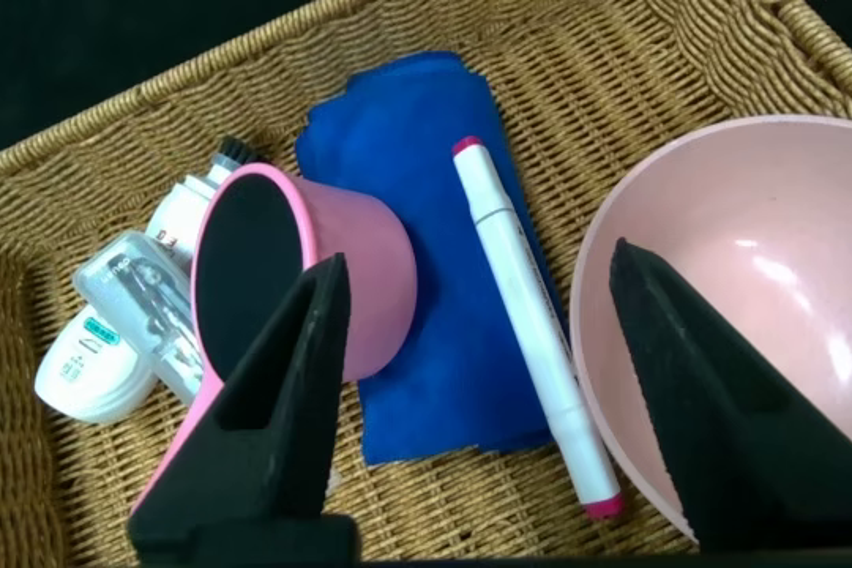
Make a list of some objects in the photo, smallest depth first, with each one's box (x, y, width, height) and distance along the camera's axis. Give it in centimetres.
pink cup: [134, 164, 283, 344], 18.8 cm
white marker pen: [453, 136, 170, 382], 19.1 cm
blue cloth: [295, 52, 254, 412], 19.7 cm
clear plastic case: [73, 230, 131, 175], 21.3 cm
white bottle: [35, 139, 219, 285], 22.4 cm
white round container: [35, 306, 123, 118], 22.4 cm

